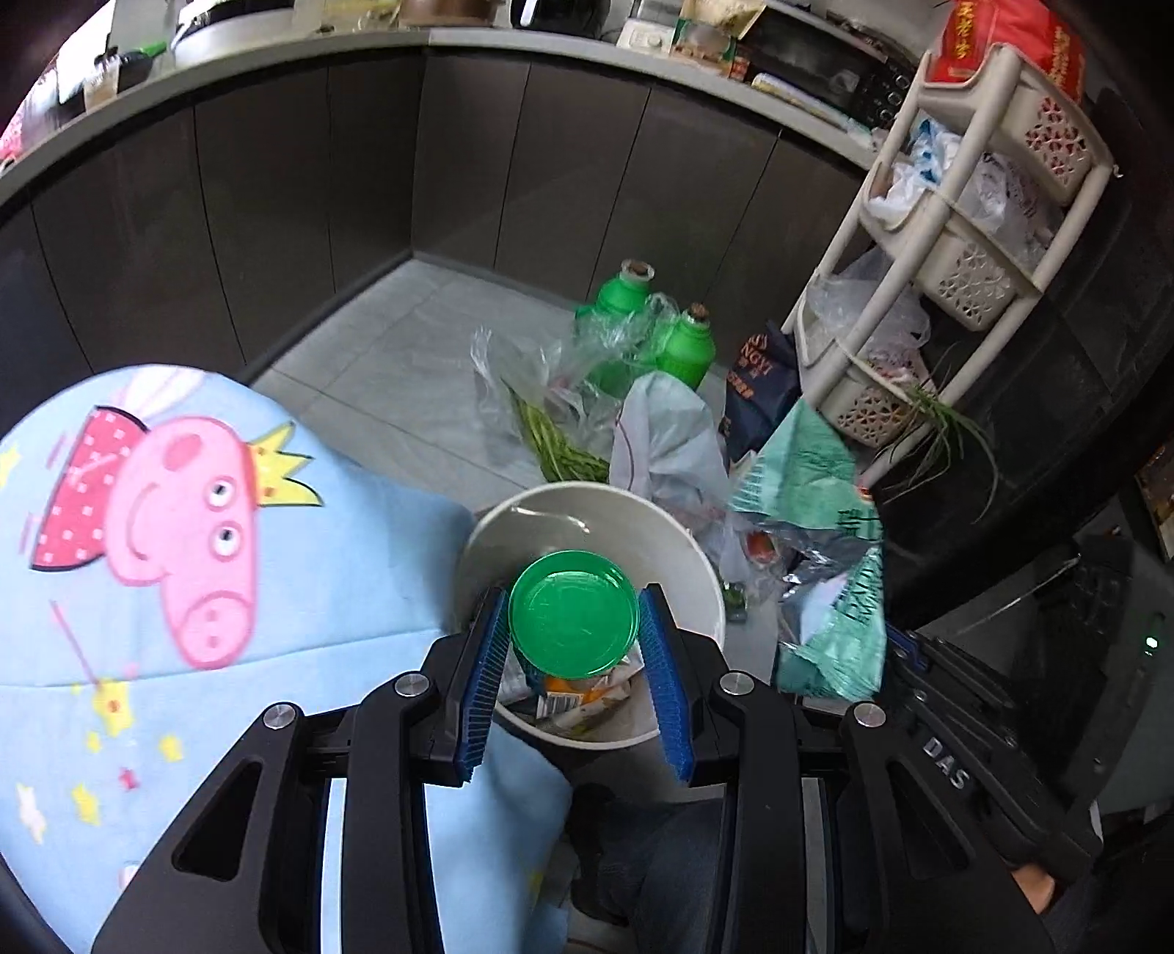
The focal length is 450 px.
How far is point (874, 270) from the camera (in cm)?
62.9
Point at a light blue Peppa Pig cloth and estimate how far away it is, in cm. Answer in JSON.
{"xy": [197, 564], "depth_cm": 15.5}
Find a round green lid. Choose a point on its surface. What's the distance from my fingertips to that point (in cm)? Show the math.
Where the fingertips would meet: pixel (576, 611), depth ≈ 13.1 cm
Round green lid: pixel (572, 604), depth ≈ 12.4 cm
Forward = object depth − fingertip depth = 12.4 − 13.1 = -0.7 cm
Right of the fingertips ≈ -0.1 cm
Down from the fingertips ≈ -0.4 cm
Total distance = √(forward² + right² + down²) = √((-0.7)² + (-0.1)² + (-0.4)²) = 0.8 cm
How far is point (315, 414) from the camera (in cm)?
88.2
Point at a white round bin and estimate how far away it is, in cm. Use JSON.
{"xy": [617, 525], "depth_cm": 37.1}
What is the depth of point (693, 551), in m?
0.336
